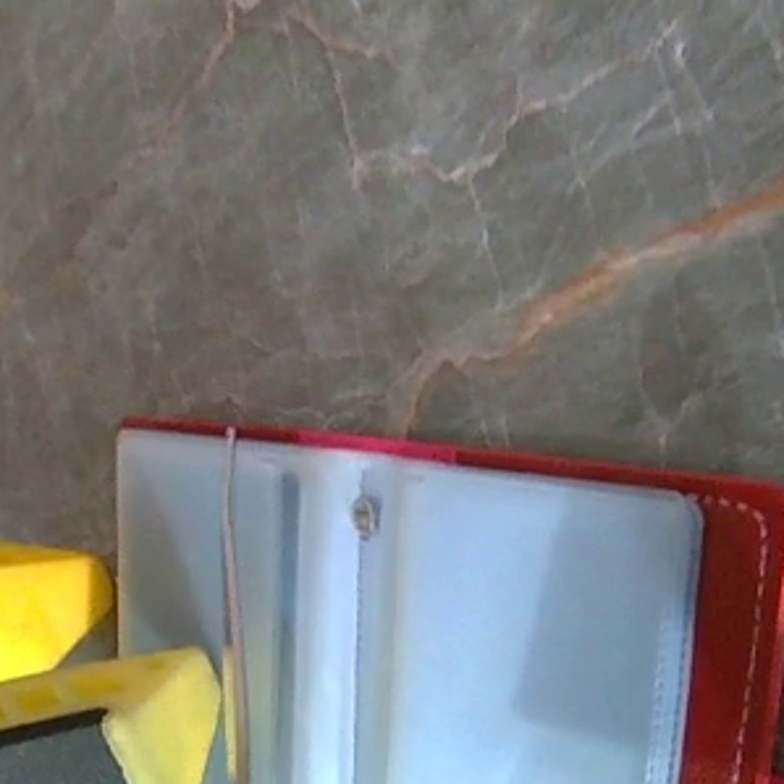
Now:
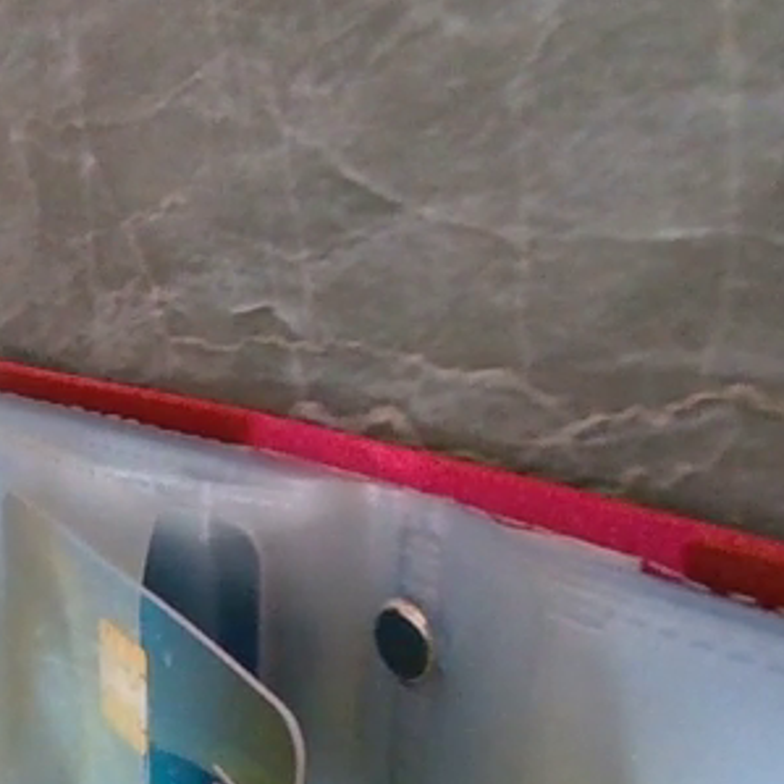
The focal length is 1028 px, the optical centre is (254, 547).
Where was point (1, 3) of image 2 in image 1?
[120, 283]
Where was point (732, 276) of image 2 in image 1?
[362, 366]
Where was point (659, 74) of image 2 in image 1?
[339, 307]
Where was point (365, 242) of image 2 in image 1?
[262, 368]
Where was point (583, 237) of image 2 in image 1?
[325, 359]
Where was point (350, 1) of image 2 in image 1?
[253, 284]
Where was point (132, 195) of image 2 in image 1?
[176, 359]
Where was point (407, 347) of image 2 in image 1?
[277, 405]
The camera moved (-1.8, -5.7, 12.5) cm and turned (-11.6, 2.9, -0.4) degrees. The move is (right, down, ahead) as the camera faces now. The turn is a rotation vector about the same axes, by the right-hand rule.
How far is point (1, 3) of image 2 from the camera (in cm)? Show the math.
Same point in image 1: (120, 283)
Lens distortion: small
Corrected for the turn = (120, 283) rotated by (11.6, -2.9, 0.4) degrees = (57, 41)
Parallax in x = 57 − 1 = 56 px
Pixels from centre = 57 − 254 = -197 px
Depth = (focal length × move right − pixels from centre × move ahead) / parallax = (1028 × (-1.8) − (-197) × 12.5) / 56 = (-1850.4 − (-2462.5)) / 56 = 612.1 / 56 = 10.9 cm
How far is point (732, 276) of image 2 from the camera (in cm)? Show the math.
Same point in image 1: (362, 366)
Lens distortion: small
Corrected for the turn = (362, 366) rotated by (11.6, -2.9, 0.4) degrees = (316, 142)
Parallax in x = 316 − 732 = -416 px
Pixels from centre = 316 − 254 = 62 px
Depth = (focal length × move right − pixels from centre × move ahead) / parallax = (1028 × (-1.8) − 62 × 12.5) / (-416) = (-1850.4 − 775) / (-416) = -2625.4 / (-416) = 6.3 cm
